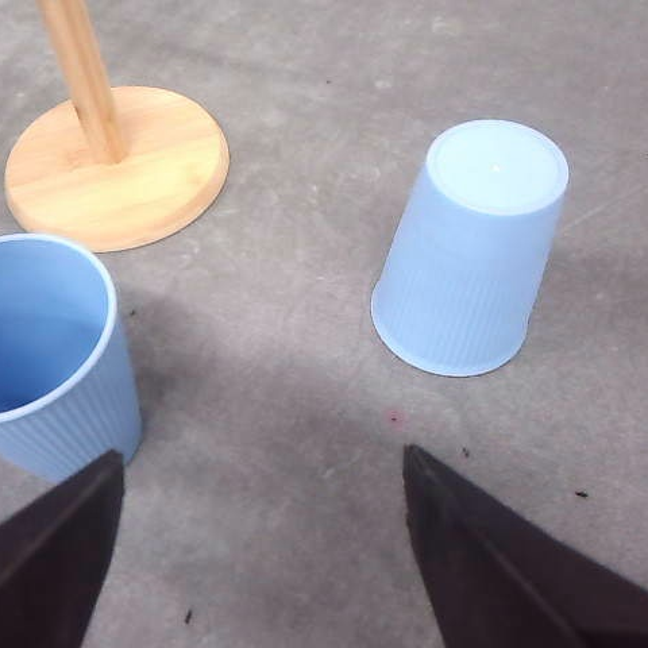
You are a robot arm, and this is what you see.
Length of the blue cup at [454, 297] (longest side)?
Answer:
Estimated 125 mm.
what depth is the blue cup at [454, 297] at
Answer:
Depth: 278 mm.
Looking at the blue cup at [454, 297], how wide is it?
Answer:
66 mm wide.
